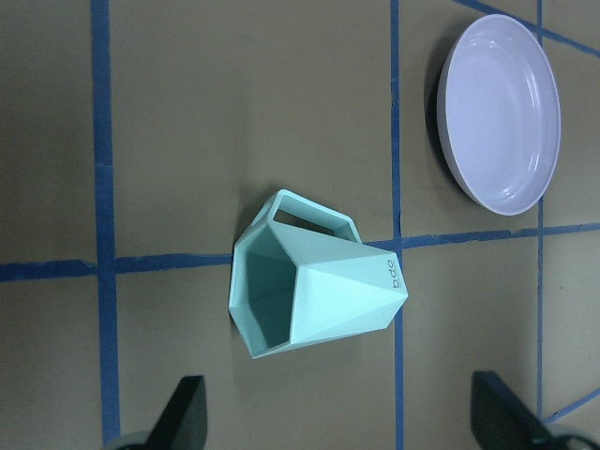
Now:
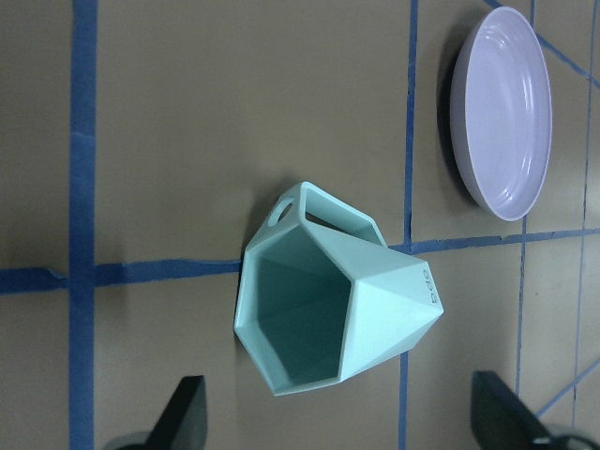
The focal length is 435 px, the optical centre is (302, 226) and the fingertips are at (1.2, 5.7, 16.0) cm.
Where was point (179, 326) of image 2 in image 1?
[182, 305]
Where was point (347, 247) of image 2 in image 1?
[306, 241]
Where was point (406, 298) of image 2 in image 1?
[361, 283]
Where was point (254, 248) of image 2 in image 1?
[240, 244]
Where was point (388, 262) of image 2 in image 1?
[346, 253]
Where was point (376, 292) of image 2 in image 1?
[325, 276]
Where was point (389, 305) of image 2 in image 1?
[341, 287]
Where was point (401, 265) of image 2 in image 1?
[360, 256]
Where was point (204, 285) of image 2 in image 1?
[202, 273]
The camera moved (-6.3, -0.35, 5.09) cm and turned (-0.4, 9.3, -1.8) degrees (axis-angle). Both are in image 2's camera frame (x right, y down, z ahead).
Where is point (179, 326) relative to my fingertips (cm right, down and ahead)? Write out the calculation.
In image 1: (182, 305)
Lens distortion: small
Without the rotation = (182, 305) rotated by (0.4, -9.3, 1.8) degrees = (99, 301)
Shift in x = 99 − 179 = -80 px
Pixels from centre = 99 − 302 = -203 px
Depth = (focal length × move right − pixels from centre × move ahead) ÷ shift = (435 × (-6.3) − (-203) × 5.09) ÷ (-80) = (-2740.5 − (-1033.27)) ÷ (-80) = -1707.23 ÷ (-80) = 21.3 cm
Right of the camera = (x − centre x) × depth ÷ focal length = (179 − 302) × 21.3 ÷ 435 = -6.0 cm
Down from the camera = (y − centre y) × depth ÷ focal length = (326 − 226) × 21.3 ÷ 435 = 4.9 cm
From the fingertips = (right, down, depth) − fingertips = (-6.0, 4.9, 21.3) − (1.2, 5.7, 16.0) = (-7.2, -0.8, 5.3) cm
Between the fingers? no
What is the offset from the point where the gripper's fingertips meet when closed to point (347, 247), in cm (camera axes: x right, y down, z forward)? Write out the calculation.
In image 1: (306, 241)
Lens distortion: small
Without the rotation = (306, 241) rotated by (0.4, -9.3, 1.8) degrees = (234, 237)
Shift in x = 234 − 347 = -113 px
Pixels from centre = 234 − 302 = -68 px
Depth = (focal length × move right − pixels from centre × move ahead) ÷ shift = (435 × (-6.3) − (-68) × 5.09) ÷ (-113) = (-2740.5 − (-346.12)) ÷ (-113) = -2394.38 ÷ (-113) = 21.2 cm
Right of the camera = (x − centre x) × depth ÷ focal length = (347 − 302) × 21.2 ÷ 435 = 2.2 cm
Down from the camera = (y − centre y) × depth ÷ focal length = (247 − 226) × 21.2 ÷ 435 = 1.0 cm
From the fingertips = (right, down, depth) − fingertips = (2.2, 1.0, 21.2) − (1.2, 5.7, 16.0) = (1.0, -4.7, 5.2) cm
Between the fingers? no
